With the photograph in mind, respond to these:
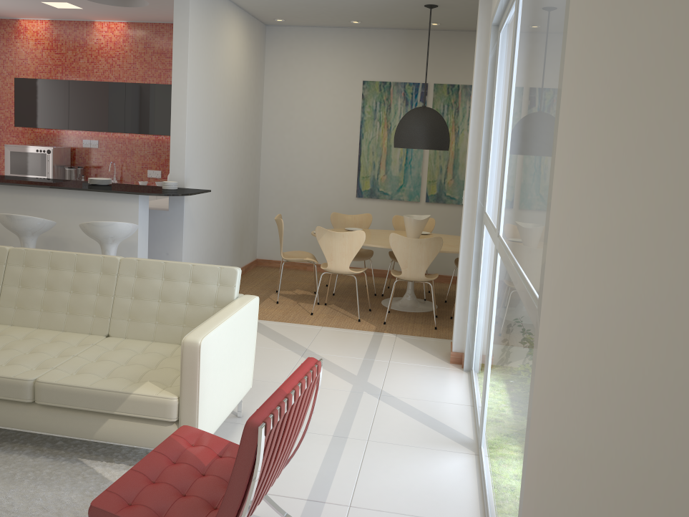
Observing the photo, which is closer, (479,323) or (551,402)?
(551,402)

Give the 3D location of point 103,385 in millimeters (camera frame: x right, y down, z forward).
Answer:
(-1220, 640, 3247)

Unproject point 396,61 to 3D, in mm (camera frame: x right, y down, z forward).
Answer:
(663, -2497, 7884)

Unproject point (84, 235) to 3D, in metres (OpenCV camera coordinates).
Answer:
(-2.29, -0.20, 5.57)

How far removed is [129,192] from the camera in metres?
5.32

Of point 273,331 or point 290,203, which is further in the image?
point 290,203

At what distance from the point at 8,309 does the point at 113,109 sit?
4815mm

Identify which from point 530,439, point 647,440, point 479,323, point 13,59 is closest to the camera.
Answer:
point 647,440

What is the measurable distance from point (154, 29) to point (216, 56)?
242 cm

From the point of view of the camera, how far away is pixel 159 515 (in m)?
2.37

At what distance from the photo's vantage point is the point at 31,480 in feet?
10.4

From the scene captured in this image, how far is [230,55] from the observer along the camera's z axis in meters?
6.86

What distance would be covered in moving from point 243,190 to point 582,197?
6.87 m

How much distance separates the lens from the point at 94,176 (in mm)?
8806

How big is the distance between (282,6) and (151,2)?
1.54m

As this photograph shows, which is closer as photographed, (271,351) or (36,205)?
(271,351)

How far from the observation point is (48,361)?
352 centimetres

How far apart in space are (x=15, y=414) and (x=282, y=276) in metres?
4.88

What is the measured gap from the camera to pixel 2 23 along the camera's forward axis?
8646 mm

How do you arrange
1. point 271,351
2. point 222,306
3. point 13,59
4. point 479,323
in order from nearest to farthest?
1. point 222,306
2. point 479,323
3. point 271,351
4. point 13,59

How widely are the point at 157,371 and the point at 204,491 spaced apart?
42.9 inches

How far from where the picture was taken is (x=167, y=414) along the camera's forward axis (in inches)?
125

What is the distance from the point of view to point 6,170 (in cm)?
849
